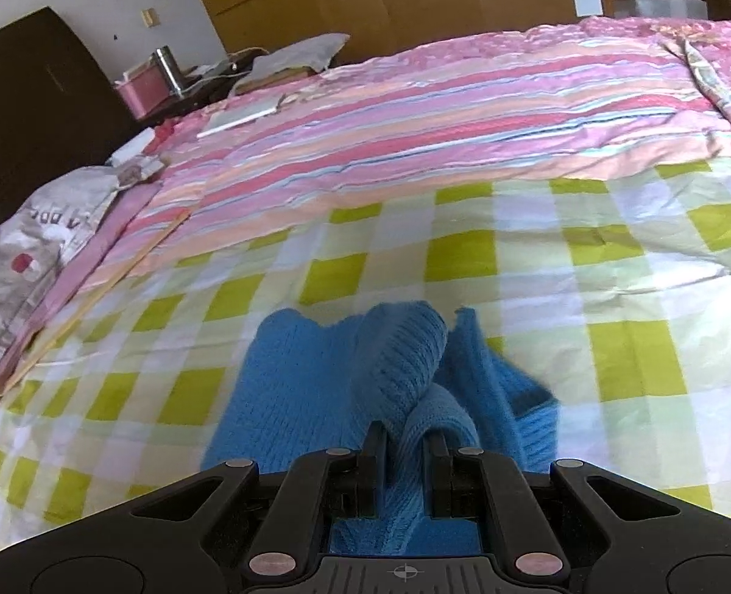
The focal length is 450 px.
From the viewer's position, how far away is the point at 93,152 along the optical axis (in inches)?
45.40

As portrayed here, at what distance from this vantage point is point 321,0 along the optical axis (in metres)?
1.778

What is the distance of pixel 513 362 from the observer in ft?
0.867

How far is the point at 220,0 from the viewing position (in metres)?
1.823

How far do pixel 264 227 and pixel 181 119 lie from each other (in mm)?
949

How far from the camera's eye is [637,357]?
23.3 centimetres

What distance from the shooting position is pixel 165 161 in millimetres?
973

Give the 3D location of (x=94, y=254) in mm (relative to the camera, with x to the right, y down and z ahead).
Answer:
(-487, -80, 710)

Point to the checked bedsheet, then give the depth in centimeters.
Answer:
(681,339), 22.8 centimeters

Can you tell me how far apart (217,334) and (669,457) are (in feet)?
1.186

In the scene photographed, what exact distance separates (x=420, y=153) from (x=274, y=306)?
0.268 m

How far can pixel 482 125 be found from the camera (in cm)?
53.7

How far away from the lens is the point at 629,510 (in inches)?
2.55

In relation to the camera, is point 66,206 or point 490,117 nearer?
point 490,117

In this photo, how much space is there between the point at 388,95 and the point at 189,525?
30.72 inches

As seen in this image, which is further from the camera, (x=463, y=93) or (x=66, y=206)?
(x=66, y=206)

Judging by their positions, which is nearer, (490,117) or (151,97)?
(490,117)

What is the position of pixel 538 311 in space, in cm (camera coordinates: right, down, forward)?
(11.3, 0.9, 28.3)
